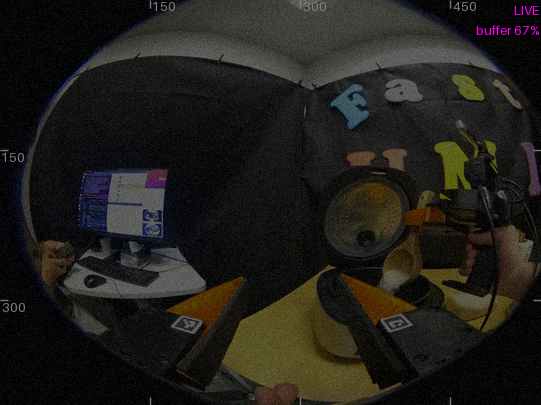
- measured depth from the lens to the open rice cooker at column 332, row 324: 16.5 centimetres.
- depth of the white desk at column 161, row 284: 36.4 centimetres.
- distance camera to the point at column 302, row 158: 99.7 centimetres.
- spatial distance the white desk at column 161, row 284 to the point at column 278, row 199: 72.0 centimetres.
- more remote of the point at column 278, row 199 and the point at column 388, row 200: The point at column 278, row 199.
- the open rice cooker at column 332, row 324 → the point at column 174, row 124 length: 91.1 centimetres.
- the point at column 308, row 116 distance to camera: 101.3 centimetres.
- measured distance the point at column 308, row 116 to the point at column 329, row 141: 28.0 centimetres.
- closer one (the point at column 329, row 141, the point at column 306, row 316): The point at column 306, row 316.
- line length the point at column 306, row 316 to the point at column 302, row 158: 90.0 centimetres.
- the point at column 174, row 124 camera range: 65.2 centimetres.
